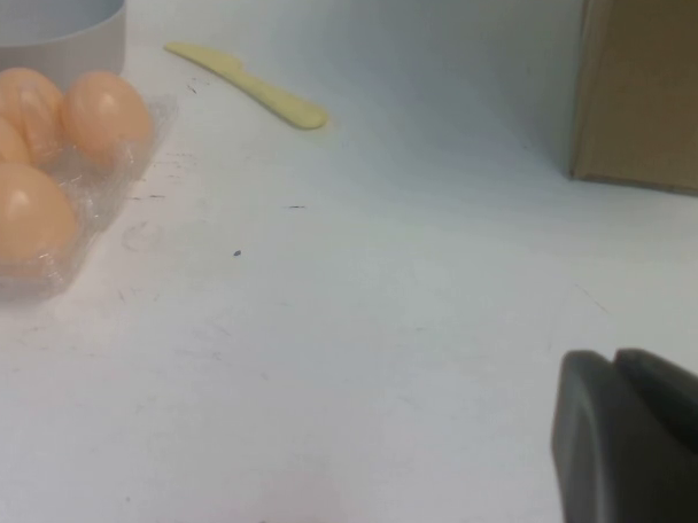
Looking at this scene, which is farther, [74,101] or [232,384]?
[74,101]

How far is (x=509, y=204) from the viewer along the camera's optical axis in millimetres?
368

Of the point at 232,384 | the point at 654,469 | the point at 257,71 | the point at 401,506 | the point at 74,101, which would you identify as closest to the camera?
the point at 654,469

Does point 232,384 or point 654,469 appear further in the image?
point 232,384

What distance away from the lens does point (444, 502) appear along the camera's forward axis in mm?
239

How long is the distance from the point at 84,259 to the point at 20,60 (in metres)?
0.164

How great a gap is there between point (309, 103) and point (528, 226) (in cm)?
17.4

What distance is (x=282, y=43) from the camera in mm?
530

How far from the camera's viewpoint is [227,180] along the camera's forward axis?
1.283ft

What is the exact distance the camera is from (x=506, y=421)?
26.4 cm

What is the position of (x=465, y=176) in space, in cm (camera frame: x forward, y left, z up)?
(39.0, -6.5, 4.8)

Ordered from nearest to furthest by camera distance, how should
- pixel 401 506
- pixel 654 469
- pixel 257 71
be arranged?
1. pixel 654 469
2. pixel 401 506
3. pixel 257 71

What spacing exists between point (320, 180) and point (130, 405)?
17.1 centimetres

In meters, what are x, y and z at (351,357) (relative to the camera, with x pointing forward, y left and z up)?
(0.290, -0.001, -0.040)

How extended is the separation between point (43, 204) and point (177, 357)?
89 mm

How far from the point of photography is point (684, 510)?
68 millimetres

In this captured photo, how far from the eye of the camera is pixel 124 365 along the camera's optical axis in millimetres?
289

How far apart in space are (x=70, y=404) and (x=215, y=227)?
0.119 metres

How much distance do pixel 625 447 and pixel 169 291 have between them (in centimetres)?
26.8

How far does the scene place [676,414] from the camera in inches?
3.61

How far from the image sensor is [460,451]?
0.835 ft

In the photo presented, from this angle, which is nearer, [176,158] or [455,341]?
[455,341]

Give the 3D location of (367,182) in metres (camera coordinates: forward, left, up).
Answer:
(0.387, -0.011, 0.044)
